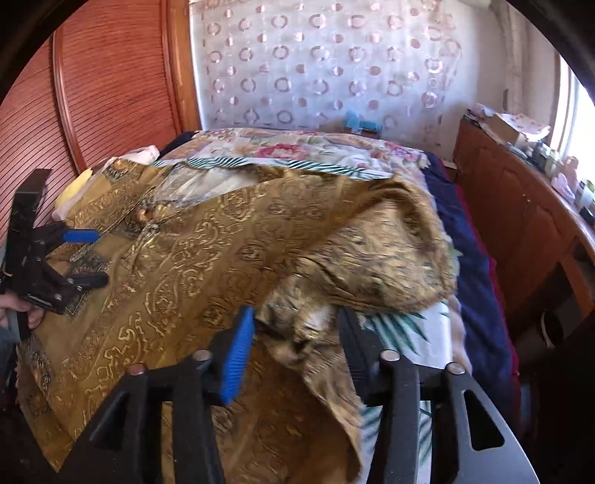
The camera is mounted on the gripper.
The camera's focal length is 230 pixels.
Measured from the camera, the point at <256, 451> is 0.128m away.
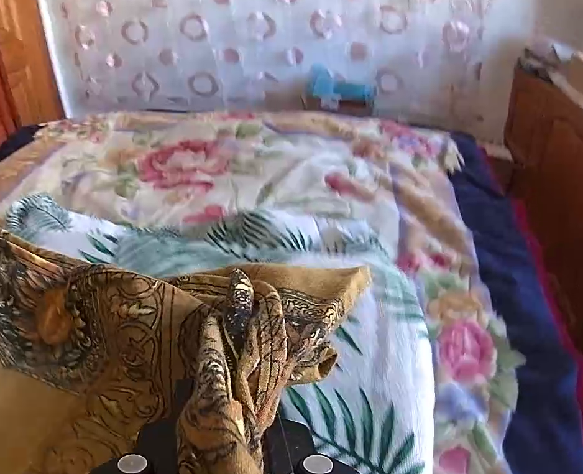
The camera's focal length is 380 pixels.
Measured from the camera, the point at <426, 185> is 0.969m away.
